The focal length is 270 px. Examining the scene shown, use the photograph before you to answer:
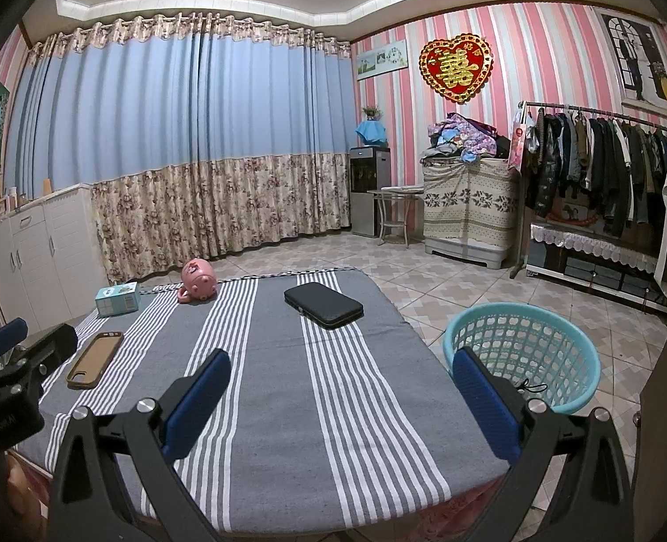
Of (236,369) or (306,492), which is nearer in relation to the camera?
(306,492)

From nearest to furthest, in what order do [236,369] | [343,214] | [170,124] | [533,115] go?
[236,369], [533,115], [170,124], [343,214]

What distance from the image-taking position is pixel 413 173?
278.9 cm

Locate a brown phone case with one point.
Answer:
[95, 360]

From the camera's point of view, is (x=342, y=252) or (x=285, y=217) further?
(x=285, y=217)

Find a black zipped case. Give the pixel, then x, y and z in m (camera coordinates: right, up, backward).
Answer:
[324,305], at (-0.015, -0.059, -0.469)

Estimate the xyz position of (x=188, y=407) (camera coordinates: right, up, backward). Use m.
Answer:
(-0.046, -0.043, -0.069)

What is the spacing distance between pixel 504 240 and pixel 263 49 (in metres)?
3.027

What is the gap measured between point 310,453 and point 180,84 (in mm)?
2827

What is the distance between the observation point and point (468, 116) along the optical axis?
207.8cm

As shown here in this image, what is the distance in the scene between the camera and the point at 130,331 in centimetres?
41.0

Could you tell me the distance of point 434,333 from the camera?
1.215 meters

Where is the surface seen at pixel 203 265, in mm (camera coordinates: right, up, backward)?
(-284, 12, -546)

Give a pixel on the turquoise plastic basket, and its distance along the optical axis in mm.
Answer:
[560, 333], 332 mm

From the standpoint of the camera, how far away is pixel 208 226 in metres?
2.379

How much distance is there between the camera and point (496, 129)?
1.813 meters

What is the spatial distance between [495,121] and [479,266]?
1.384 metres

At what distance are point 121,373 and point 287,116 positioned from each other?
291.9cm

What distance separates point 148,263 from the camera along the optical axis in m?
2.079

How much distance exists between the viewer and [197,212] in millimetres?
2267
